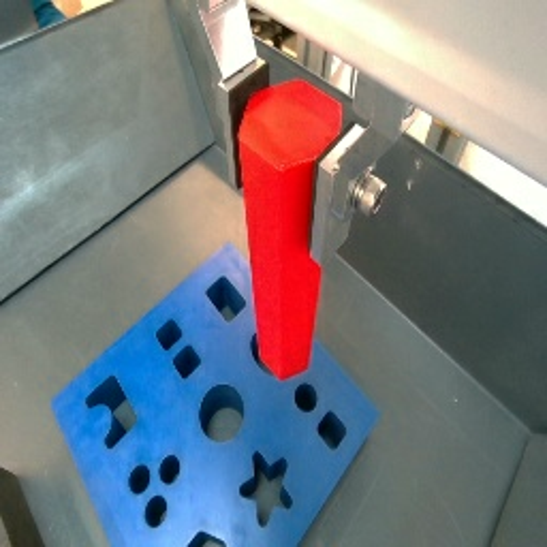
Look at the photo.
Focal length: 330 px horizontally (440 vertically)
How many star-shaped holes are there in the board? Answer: There is one star-shaped hole.
Need depth of point 178,323 from the camera. Use centimeters. No need to be exact. Say it as you would aloud. Answer: thirty-six centimetres
distance camera point 460,208
Use centimeters. No need to be exact. Say it as you would aloud. Answer: thirty-two centimetres
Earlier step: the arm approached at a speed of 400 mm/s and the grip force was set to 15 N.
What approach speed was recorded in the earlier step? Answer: 400 mm/s
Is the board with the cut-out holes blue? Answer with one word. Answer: Yes
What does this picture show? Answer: A gripper holds a red prism-shaped block above a blue board with holes of various shapes, inside a grey bin.
depth check: point 535,325 vs the red rod at 283,225, which is farther Answer: point 535,325
